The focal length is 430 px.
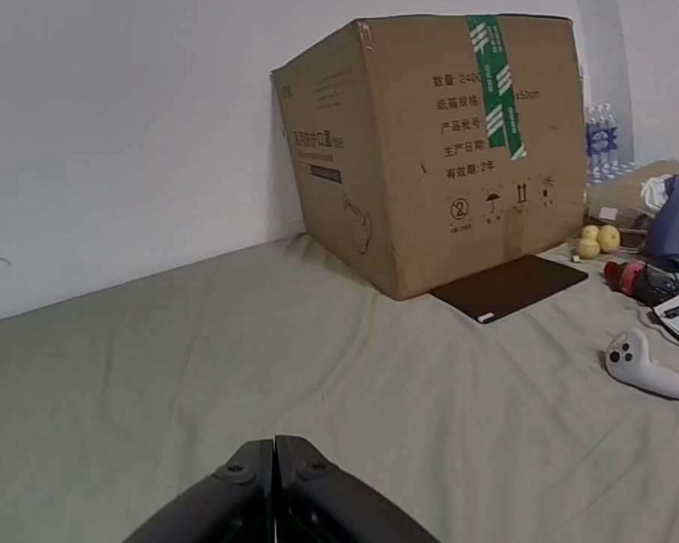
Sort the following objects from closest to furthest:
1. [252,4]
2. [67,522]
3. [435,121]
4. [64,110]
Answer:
1. [67,522]
2. [435,121]
3. [64,110]
4. [252,4]

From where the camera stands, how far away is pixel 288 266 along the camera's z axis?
3.401 ft

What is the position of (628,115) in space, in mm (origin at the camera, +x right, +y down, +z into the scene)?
(1295, -660, 1538)

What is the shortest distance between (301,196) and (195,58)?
50.9 cm

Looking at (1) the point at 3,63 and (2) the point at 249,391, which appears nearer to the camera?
(2) the point at 249,391

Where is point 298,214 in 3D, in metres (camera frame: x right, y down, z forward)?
(-0.124, -0.174, 1.298)

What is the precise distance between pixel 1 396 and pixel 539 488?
0.859 meters

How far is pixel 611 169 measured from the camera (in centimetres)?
144.9

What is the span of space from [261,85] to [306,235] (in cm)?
46.5

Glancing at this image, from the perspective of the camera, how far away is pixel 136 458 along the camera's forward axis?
46.1 centimetres

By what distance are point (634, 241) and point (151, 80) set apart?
4.127ft

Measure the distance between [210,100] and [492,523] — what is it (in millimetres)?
1153

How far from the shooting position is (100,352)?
73.3cm

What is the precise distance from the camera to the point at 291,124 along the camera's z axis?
1114 mm

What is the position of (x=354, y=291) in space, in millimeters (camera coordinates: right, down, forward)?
(31, 39, 845)

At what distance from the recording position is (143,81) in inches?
39.57

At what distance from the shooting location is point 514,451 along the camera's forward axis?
0.409 metres

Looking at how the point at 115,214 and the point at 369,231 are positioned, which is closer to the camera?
the point at 369,231

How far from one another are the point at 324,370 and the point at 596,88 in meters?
1.869

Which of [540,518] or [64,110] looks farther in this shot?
[64,110]

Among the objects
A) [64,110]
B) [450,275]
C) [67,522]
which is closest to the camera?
[67,522]

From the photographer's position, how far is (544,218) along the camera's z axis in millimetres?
855

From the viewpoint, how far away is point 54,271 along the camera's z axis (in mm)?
1049
